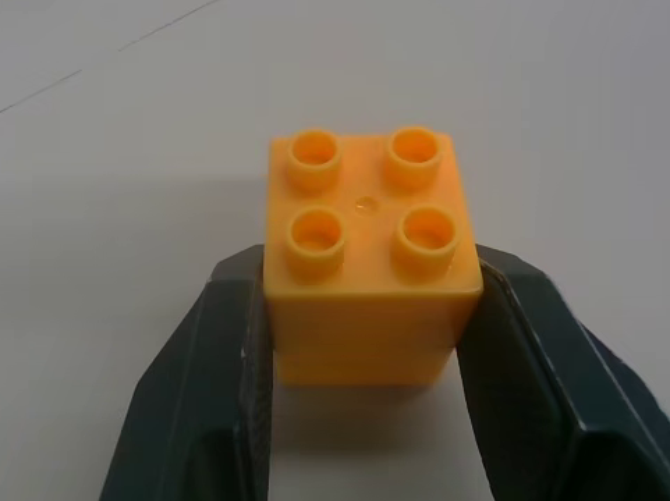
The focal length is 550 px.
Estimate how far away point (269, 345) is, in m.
0.083
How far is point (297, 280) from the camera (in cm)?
7.7
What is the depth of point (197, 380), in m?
0.062
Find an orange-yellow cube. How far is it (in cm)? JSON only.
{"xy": [372, 277], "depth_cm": 7.7}
